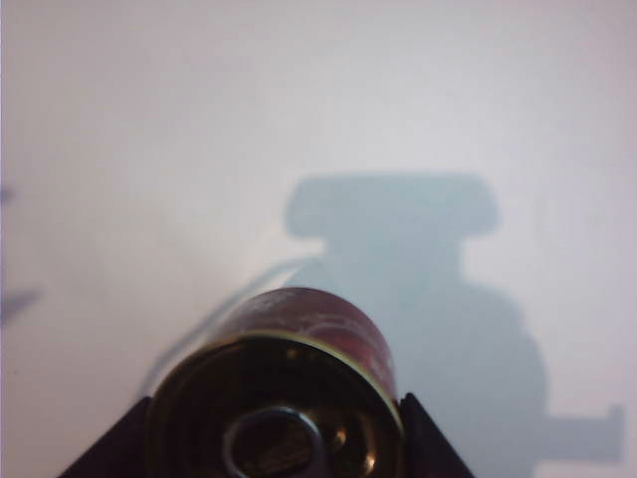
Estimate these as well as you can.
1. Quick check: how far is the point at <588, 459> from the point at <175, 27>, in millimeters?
250 millimeters.
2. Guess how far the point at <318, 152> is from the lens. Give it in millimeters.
197 millimeters.
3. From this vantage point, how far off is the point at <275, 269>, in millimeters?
191 millimeters.
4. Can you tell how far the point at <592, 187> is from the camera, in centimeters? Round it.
18 centimeters.
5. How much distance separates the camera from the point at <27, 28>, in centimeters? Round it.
22 centimeters.
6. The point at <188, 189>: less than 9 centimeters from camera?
No.
